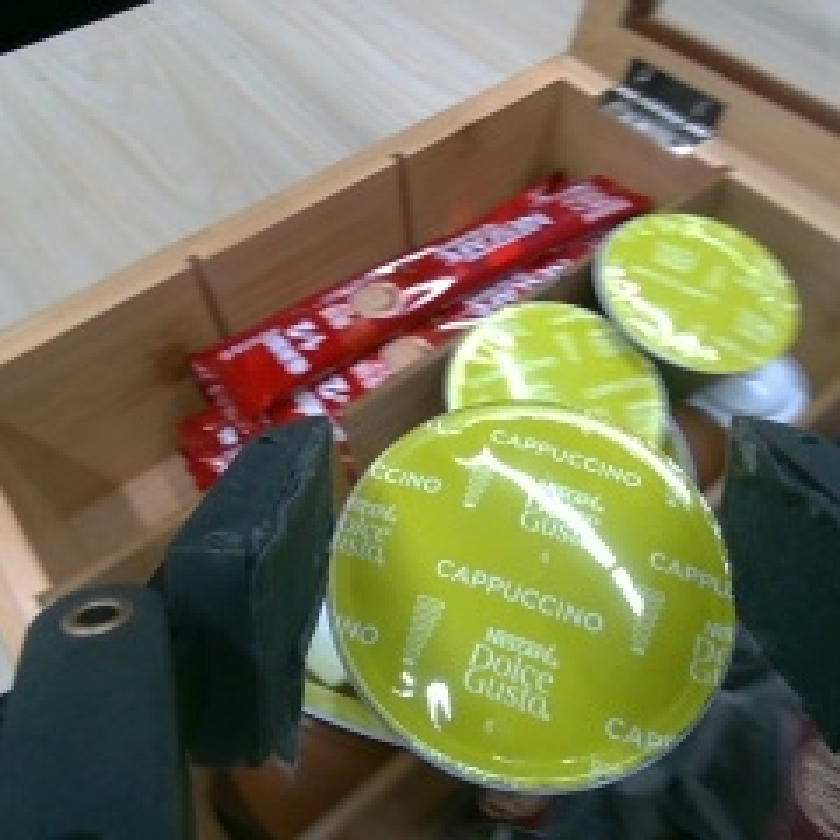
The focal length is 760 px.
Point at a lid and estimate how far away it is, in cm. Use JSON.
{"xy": [530, 607], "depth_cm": 8.0}
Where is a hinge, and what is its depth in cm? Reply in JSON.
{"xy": [656, 103], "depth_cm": 24.5}
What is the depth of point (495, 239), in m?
0.233
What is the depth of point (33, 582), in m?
0.153
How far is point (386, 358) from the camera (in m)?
0.215
